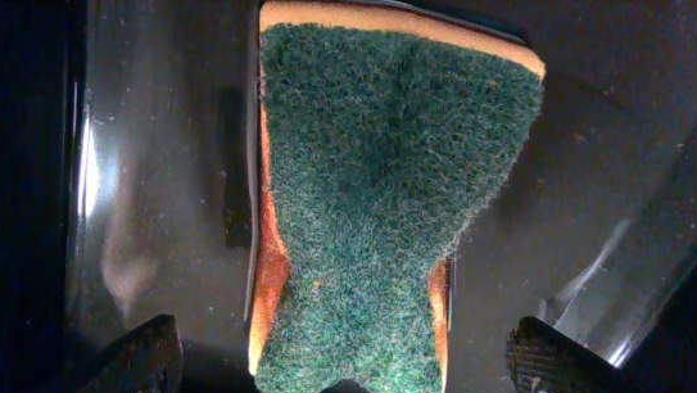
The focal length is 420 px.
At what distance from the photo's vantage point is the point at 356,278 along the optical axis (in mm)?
104

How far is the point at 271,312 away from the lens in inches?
4.47

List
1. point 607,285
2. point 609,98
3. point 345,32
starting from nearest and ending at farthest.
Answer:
point 345,32 < point 609,98 < point 607,285

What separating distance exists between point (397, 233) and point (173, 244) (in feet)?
0.217

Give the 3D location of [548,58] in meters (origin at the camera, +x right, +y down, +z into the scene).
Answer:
(0.049, -0.033, 0.100)

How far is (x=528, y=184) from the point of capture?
115mm

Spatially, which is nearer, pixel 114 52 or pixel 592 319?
pixel 114 52

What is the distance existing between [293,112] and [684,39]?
95 millimetres

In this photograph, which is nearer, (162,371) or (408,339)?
(162,371)

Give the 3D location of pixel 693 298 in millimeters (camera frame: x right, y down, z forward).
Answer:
(110, 32, 132)

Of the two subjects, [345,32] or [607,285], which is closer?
[345,32]

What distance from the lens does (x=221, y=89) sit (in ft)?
0.338

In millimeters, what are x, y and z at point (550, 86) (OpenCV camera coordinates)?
(50, -27, 103)

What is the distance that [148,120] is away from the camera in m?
0.106

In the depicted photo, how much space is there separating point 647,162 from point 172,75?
126 millimetres

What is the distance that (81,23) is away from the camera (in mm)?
96

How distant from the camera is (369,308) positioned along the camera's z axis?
107 mm

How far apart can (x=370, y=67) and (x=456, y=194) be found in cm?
3.4

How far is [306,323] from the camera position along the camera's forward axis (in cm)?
10.9

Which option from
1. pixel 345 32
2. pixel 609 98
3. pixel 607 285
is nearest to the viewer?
pixel 345 32

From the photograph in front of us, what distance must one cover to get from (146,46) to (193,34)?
12mm

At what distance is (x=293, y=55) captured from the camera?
0.084 m
